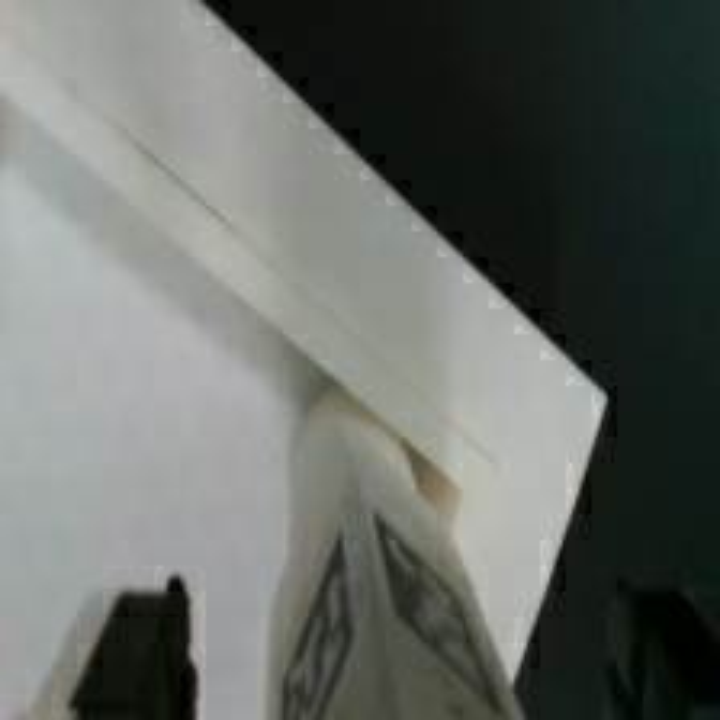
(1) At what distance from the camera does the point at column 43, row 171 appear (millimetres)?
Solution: 122 mm
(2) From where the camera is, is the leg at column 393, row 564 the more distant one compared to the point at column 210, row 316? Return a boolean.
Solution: False
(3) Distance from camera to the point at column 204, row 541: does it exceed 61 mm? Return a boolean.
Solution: True
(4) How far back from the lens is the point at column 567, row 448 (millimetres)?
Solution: 122 mm
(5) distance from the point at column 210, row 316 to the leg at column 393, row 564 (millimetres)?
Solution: 71 mm
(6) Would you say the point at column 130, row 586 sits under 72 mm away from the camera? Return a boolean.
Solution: False
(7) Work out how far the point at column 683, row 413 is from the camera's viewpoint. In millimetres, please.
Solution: 156 mm
